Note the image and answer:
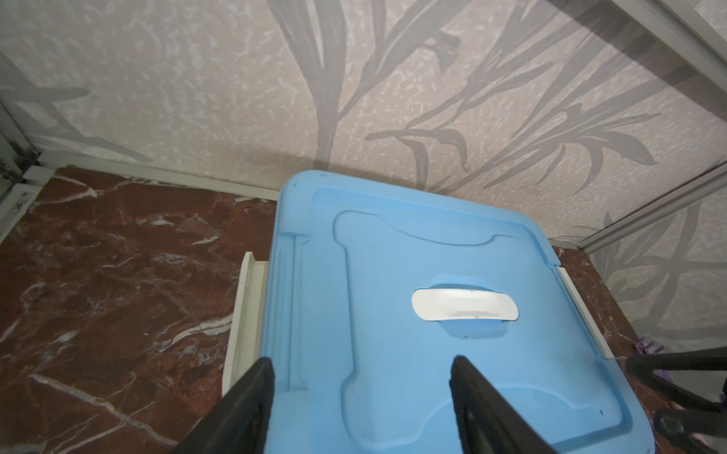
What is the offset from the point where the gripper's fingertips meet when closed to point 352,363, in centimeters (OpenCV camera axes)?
(-0.6, 3.1, 6.9)

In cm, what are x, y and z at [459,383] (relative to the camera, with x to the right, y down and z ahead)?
(3.2, 4.9, 8.5)

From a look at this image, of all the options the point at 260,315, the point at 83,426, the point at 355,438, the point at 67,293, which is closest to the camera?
the point at 355,438

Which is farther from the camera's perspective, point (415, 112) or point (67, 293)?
point (415, 112)

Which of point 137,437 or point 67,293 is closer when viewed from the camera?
point 137,437

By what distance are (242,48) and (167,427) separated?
1.228 ft

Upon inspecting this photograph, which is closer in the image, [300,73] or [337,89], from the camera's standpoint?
[300,73]

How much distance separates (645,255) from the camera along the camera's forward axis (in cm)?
64.9

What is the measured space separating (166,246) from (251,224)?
10.6 cm

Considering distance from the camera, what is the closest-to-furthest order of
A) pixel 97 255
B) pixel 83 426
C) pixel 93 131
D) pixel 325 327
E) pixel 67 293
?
pixel 325 327, pixel 83 426, pixel 67 293, pixel 97 255, pixel 93 131

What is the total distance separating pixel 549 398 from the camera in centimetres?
20.4

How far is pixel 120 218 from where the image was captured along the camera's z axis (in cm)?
32.4

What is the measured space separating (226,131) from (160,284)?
0.207 metres

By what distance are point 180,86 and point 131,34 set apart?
56 mm

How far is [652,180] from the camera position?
0.570m

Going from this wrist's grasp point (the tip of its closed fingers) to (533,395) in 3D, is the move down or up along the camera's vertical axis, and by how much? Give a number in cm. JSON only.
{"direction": "down", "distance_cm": 7.4}

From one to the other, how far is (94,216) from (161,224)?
69 millimetres

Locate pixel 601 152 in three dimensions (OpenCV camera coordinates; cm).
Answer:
(45.7, -13.2, 48.7)

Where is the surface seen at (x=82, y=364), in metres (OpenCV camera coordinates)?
(-0.269, 0.124, 0.244)

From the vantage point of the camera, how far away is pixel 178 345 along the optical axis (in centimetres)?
27.8

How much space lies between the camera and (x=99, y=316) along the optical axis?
267 mm

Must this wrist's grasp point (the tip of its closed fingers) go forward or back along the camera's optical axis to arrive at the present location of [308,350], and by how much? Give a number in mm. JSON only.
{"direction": "forward", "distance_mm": 64}

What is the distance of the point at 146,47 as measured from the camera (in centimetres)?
27.7

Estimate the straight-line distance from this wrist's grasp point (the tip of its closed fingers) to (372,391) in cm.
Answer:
7.8

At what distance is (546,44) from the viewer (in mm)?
324

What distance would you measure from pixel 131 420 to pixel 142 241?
0.182 meters

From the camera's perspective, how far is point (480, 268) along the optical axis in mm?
254
